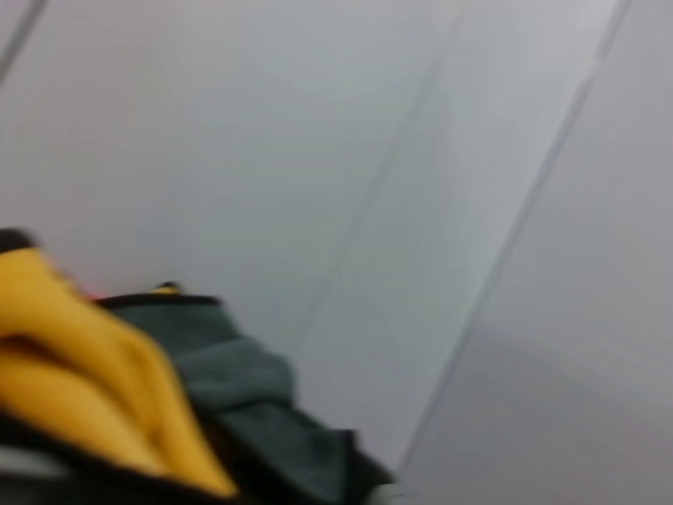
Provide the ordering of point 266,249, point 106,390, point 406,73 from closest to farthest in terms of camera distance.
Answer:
point 106,390
point 266,249
point 406,73

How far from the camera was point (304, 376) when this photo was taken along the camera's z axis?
65.3cm

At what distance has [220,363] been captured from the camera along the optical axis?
15.67 inches

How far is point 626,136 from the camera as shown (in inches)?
39.38

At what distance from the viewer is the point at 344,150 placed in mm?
600

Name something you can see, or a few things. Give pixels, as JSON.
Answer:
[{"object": "towel", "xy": [85, 390]}]

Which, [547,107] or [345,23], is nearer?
[345,23]

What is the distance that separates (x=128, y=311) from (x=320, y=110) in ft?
0.822

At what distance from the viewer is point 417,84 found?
0.679m

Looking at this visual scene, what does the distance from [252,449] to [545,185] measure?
0.796 m

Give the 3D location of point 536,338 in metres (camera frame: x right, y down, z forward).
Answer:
(0.299, 0.120, 0.930)

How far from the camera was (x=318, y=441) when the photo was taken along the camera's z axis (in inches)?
15.66

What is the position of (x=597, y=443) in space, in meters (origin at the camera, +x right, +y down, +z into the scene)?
(0.357, 0.251, 0.862)

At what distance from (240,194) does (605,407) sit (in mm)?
626

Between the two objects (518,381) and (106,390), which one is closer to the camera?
(106,390)

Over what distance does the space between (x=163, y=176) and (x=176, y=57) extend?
79 mm

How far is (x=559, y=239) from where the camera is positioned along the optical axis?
96.4 cm

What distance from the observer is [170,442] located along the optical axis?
0.880ft
